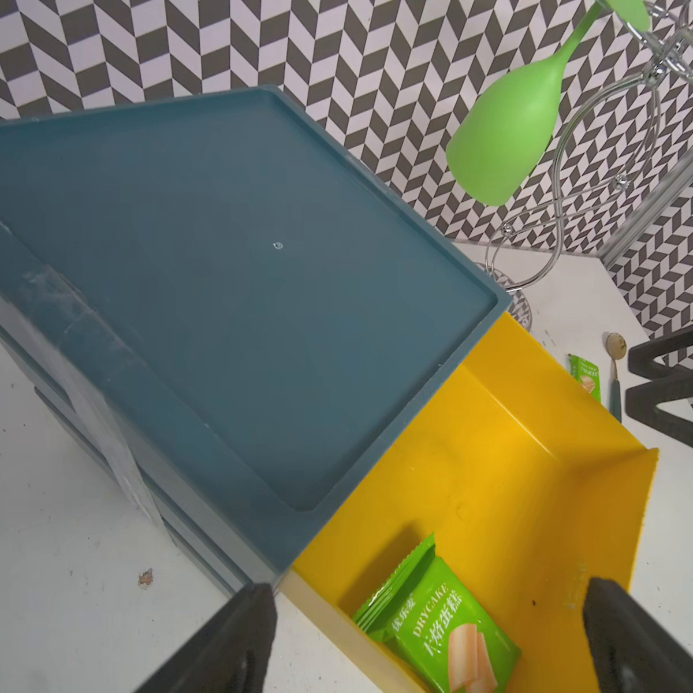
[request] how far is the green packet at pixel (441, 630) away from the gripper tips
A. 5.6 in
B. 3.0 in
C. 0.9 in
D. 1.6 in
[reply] A
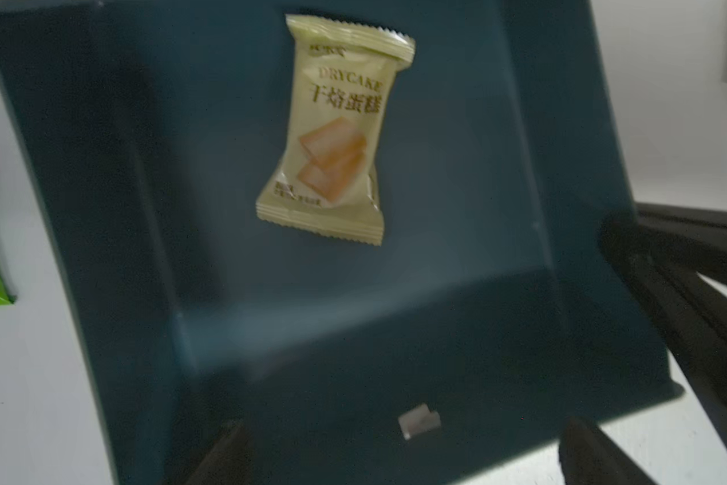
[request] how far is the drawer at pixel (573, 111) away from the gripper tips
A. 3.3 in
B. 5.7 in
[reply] B
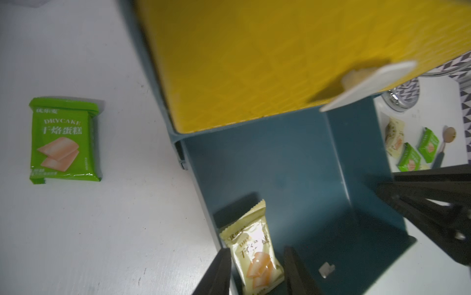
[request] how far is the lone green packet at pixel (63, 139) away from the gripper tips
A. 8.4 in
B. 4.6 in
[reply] A
